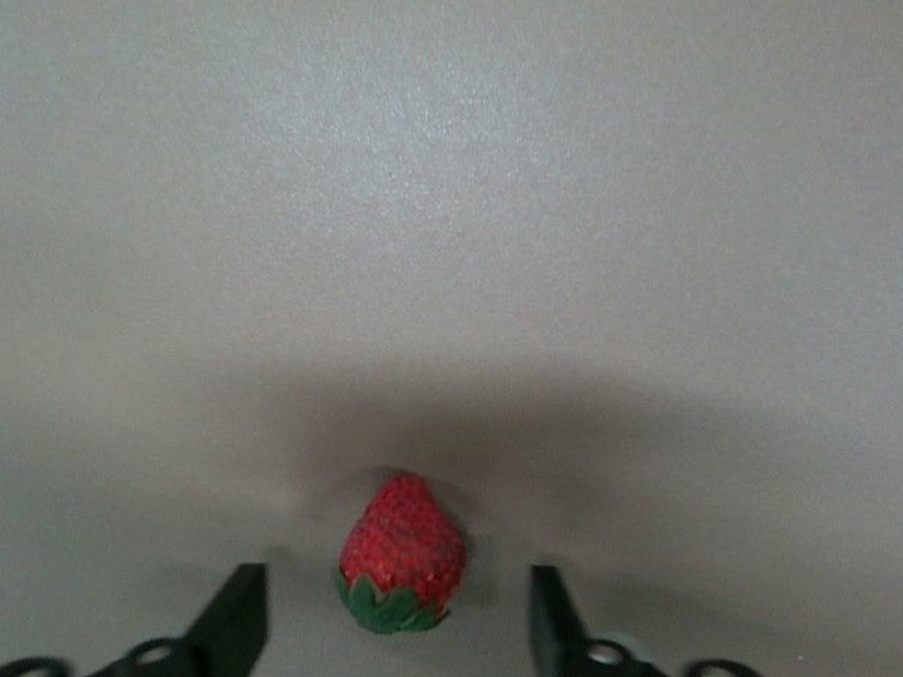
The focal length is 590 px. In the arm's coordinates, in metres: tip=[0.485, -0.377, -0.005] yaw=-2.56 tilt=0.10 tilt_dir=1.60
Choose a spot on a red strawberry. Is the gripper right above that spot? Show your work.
Red strawberry: pixel (404, 554)
Spot straight below the gripper: (397, 589)
Offset right in the image ~ 0.004 m
Offset up in the image ~ 0.020 m
Image right, in the arm's axes = (cos(yaw), sin(yaw)) = (cos(-2.56), sin(-2.56)) = (-0.836, -0.549)
Image up, in the arm's axes = (-sin(yaw), cos(yaw)) = (0.549, -0.836)
Move = offset right * image right + offset up * image up = 0.004 * (-0.836, -0.549) + 0.020 * (0.549, -0.836) = (0.008, -0.019) m
New position = tip + move = (0.485, -0.377) + (0.008, -0.019) = (0.493, -0.396) m
Distance to move = sqrt(0.008**2 + (-0.019)**2) = 0.021 m
Lined up (within 0.02 m)? 0.021 >= 0.02, so no
